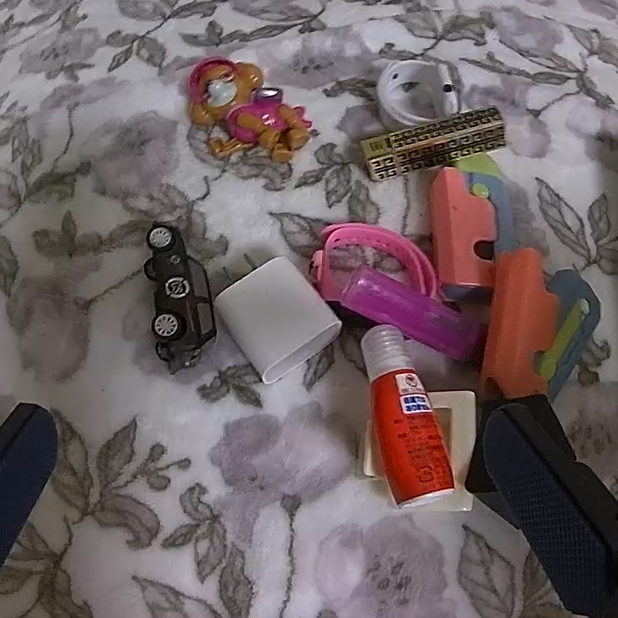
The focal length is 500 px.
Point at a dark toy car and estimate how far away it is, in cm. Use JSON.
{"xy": [181, 301], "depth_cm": 22.2}
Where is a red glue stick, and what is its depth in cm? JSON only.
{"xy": [409, 438], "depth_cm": 17.2}
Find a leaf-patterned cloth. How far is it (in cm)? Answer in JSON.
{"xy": [209, 589], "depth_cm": 18.9}
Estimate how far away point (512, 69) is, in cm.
30.5
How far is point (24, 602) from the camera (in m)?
0.186
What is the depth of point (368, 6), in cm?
34.6
